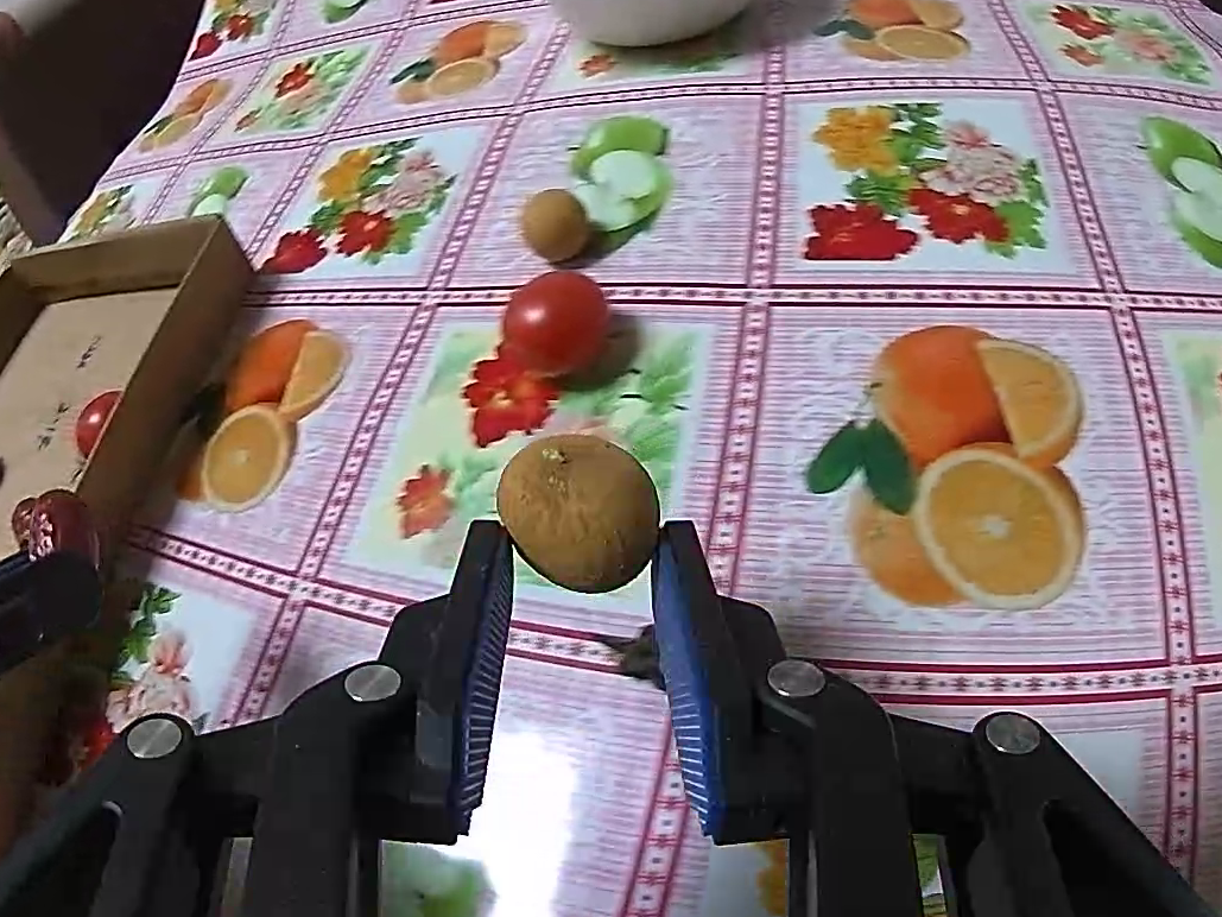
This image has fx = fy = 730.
Width of the round brown fruit @ <580, 511> please.
1: 1.6 centimetres
2: 0.9 centimetres
3: 0.5 centimetres
4: 2.8 centimetres
-> 4
Farther one, the box @ <138, 312> or the red tomato @ <92, 419>?
1: the box
2: the red tomato
-> 1
Find the distance between the round brown fruit @ <580, 511> and the camera.
1: 20.2 centimetres
2: 11.2 centimetres
-> 2
